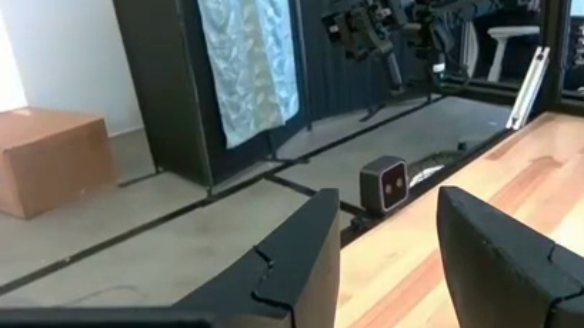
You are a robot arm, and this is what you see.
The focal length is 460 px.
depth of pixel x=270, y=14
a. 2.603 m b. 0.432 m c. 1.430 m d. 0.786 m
a

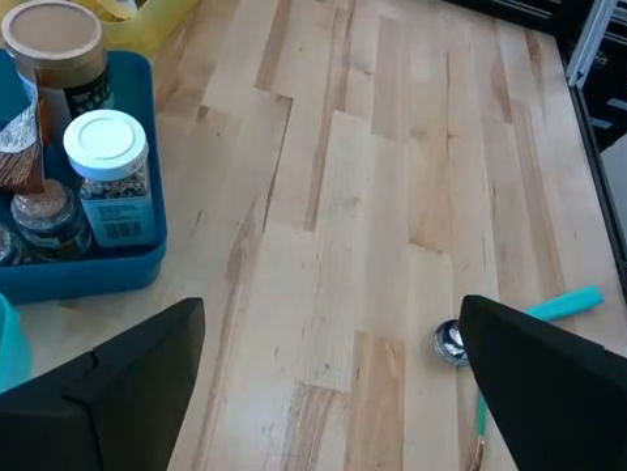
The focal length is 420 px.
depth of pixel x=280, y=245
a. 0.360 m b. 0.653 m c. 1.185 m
a

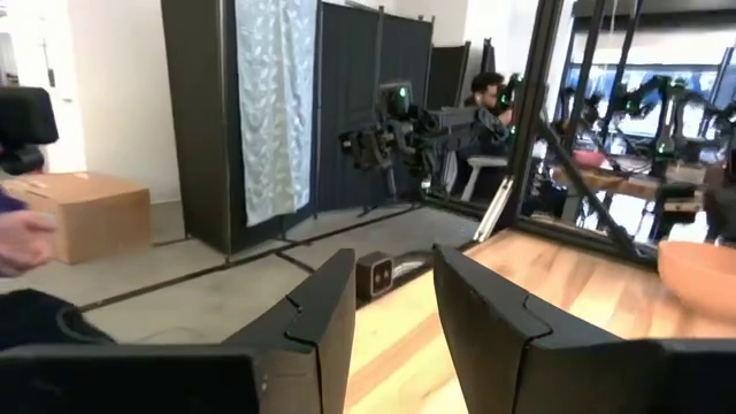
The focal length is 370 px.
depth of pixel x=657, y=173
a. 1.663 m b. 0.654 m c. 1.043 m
a

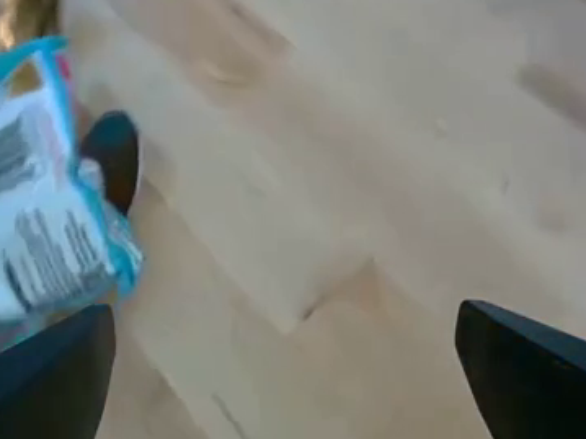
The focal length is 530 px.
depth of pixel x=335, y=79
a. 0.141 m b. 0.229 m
b

